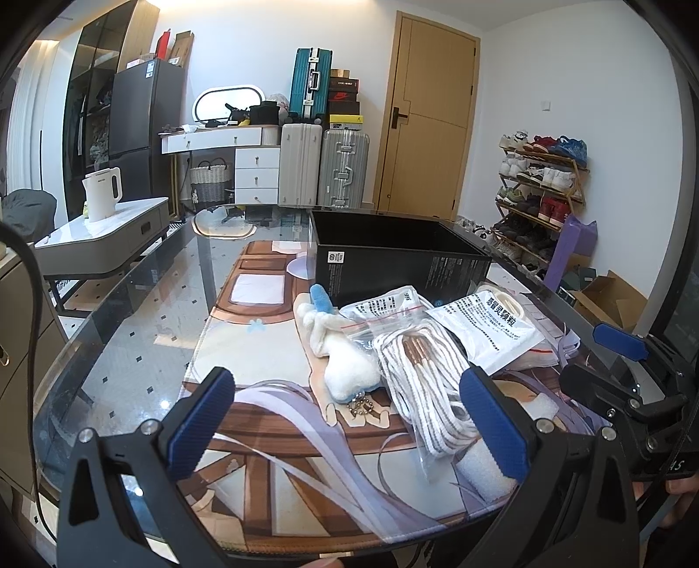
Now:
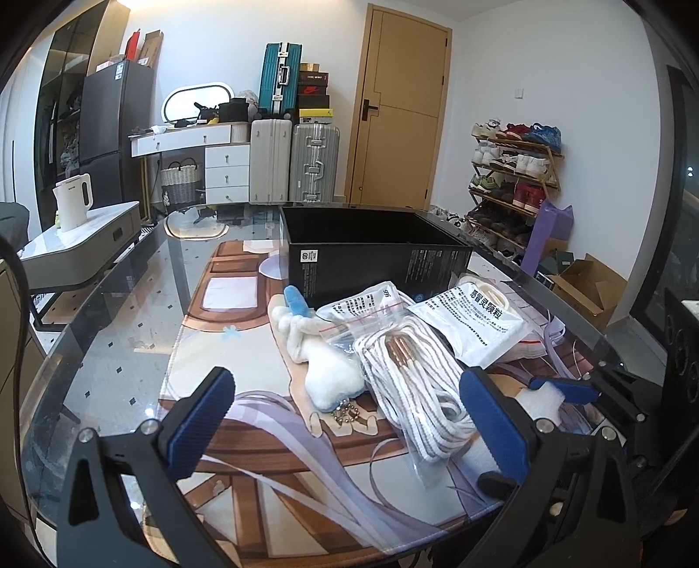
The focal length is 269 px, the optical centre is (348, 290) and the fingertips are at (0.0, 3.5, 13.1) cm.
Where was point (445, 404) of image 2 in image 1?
[455, 403]
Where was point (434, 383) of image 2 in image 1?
[445, 382]
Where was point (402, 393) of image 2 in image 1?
[414, 390]
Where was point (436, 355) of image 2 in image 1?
[450, 356]
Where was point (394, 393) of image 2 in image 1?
[407, 389]
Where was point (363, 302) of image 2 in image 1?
[385, 304]
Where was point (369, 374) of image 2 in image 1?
[385, 370]
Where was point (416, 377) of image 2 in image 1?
[429, 376]
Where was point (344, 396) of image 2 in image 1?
[360, 389]
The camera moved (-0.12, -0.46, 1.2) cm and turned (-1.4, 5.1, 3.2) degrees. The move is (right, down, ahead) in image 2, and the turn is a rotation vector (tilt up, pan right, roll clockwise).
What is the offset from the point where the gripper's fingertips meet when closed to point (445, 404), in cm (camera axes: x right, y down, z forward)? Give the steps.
Same point in image 1: (455, 403)
Lens distortion: noticeable, but triangulation still works here
With the camera's turn undone = (455, 403) rotated by (1.4, -5.1, -3.2) degrees = (433, 387)
Disparity in y = 387 - 404 = -17 px
Pixels from centre = 387 - 290 = 97 px
Depth = (focal length · move down - pixels from centre · move ahead) / disparity = (269 · (-0.46) - 97 · 1.2) / (-17) = (-123.74 - 116.4) / (-17) = -240.14 / (-17) = 14.1 cm
Right of the camera ≈ 5.7 cm
Down from the camera ≈ 6.7 cm
From the fingertips = (right, down, depth) - fingertips = (5.7, 6.7, 14.1) - (0.0, 3.5, 13.1) = (5.7, 3.2, 1.0) cm
Between the fingers? no
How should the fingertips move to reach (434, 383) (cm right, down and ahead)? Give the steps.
Same point in image 1: (445, 382)
Lens distortion: small
With the camera's turn undone = (445, 382) rotated by (1.4, -5.1, -3.2) degrees = (423, 368)
Disparity in y = 368 - 383 = -15 px
Pixels from centre = 368 - 290 = 78 px
Depth = (focal length · move down - pixels from centre · move ahead) / disparity = (269 · (-0.46) - 78 · 1.2) / (-15) = (-123.74 - 93.6) / (-15) = -217.34 / (-15) = 14.5 cm
Right of the camera ≈ 5.0 cm
Down from the camera ≈ 5.4 cm
From the fingertips = (right, down, depth) - fingertips = (5.0, 5.4, 14.5) - (0.0, 3.5, 13.1) = (5.0, 1.9, 1.4) cm
Between the fingers? no
